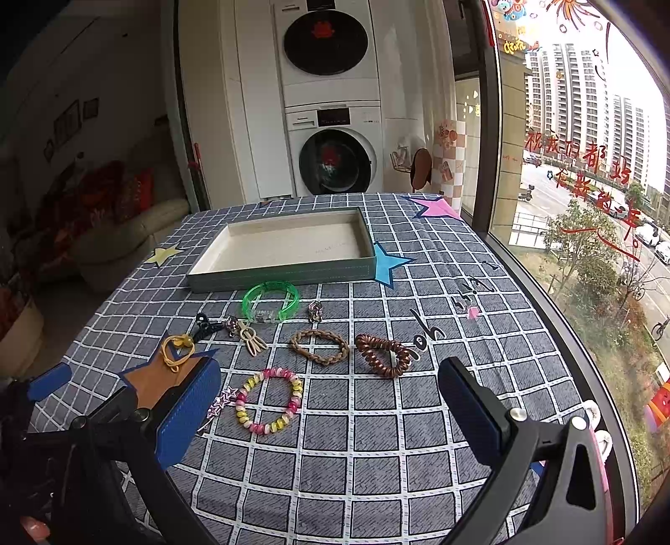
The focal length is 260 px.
Of pixel (510, 349) and pixel (298, 154), which one is farther from the camera?
a. pixel (510, 349)
b. pixel (298, 154)
b
Say which is nearer to the lens: pixel (273, 242) or pixel (171, 212).
a. pixel (273, 242)
b. pixel (171, 212)
a
What's the camera's distance to pixel (303, 171)?
a. 3.1 meters
b. 13.2 meters
c. 1.5 meters
d. 6.4 meters
c
What's the straight distance from pixel (273, 242) over to pixel (435, 235)?
a. 0.3 meters
b. 0.1 meters
c. 0.2 meters
d. 0.6 meters
a
Depth reading at pixel (154, 180)?
a. 0.7 meters
b. 0.4 meters
c. 1.4 meters
c
